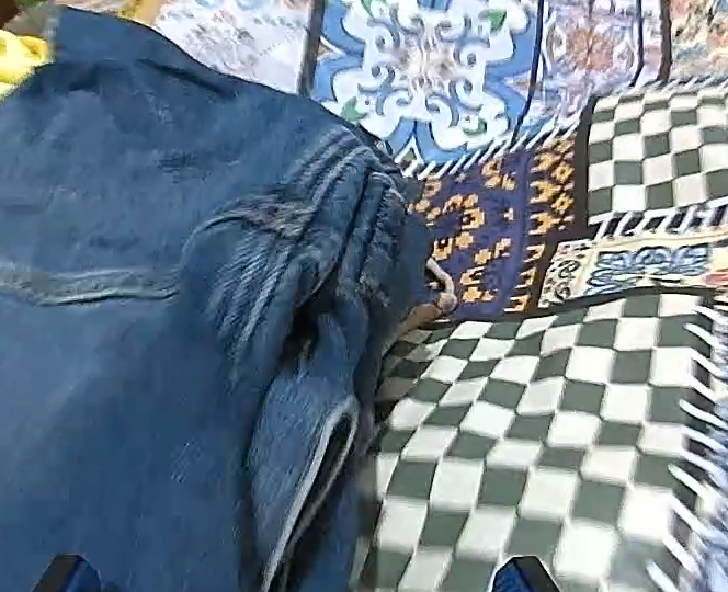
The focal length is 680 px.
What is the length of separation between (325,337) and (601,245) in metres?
0.152

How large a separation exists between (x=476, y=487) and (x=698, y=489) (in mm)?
64

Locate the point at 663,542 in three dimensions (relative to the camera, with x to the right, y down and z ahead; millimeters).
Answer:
(81, 61, 158)

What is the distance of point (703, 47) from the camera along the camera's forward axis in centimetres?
34.4

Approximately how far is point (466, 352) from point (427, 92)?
0.202 m

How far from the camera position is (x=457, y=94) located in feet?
1.282

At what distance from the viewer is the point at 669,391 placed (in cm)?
19.0

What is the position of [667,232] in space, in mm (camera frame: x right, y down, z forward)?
(123, -29, 256)

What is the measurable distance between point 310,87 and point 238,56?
49 mm

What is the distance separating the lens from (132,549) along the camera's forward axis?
0.414 ft

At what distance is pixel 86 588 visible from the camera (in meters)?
0.096

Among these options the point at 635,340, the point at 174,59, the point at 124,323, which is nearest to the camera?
the point at 124,323

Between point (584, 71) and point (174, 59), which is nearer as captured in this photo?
point (174, 59)

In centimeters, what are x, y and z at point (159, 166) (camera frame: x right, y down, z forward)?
(-7.2, -4.8, 23.2)

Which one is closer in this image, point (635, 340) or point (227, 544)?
point (227, 544)

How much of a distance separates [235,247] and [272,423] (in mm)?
48

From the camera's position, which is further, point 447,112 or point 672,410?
point 447,112

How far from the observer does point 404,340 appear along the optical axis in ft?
0.900

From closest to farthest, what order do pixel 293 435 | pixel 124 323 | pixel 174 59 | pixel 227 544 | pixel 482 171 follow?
pixel 227 544 → pixel 293 435 → pixel 124 323 → pixel 174 59 → pixel 482 171

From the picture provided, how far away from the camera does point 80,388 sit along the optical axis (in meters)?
0.162

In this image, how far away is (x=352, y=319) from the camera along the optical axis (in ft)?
0.587

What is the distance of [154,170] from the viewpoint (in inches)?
9.08

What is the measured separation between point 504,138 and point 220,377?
0.258m
